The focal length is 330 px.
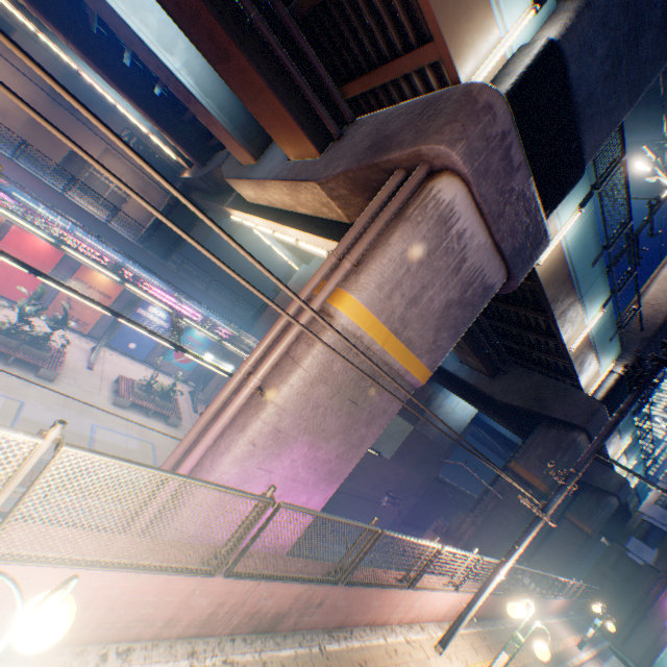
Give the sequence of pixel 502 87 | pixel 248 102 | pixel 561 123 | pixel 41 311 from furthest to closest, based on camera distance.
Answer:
pixel 41 311, pixel 248 102, pixel 561 123, pixel 502 87

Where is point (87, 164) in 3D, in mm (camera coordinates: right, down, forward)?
(-26976, -18535, 36500)

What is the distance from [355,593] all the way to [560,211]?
10.1 metres

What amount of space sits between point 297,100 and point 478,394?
16.7 m

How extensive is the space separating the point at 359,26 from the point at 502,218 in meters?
4.76

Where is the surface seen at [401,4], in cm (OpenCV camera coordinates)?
(119, -575, 583)

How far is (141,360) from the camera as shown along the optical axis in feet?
82.0

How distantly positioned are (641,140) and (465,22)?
68.5ft

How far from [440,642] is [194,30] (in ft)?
50.5

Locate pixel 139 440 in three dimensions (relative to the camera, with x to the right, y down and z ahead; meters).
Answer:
(-10.07, 5.54, 17.28)

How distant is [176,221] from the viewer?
3070 centimetres

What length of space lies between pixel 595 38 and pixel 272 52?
6.35 m

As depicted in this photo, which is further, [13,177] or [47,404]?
[13,177]

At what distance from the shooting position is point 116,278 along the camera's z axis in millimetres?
13281

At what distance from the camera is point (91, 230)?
20.7m

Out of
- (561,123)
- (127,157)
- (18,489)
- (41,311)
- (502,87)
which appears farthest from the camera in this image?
(127,157)

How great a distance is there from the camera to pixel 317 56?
7770 mm

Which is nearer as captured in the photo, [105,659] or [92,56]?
[105,659]

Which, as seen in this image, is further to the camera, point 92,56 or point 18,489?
point 92,56

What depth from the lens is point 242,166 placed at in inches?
567

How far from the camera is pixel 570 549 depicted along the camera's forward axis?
22750 mm

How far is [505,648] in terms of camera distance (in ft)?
35.0

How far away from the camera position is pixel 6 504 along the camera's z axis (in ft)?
34.2
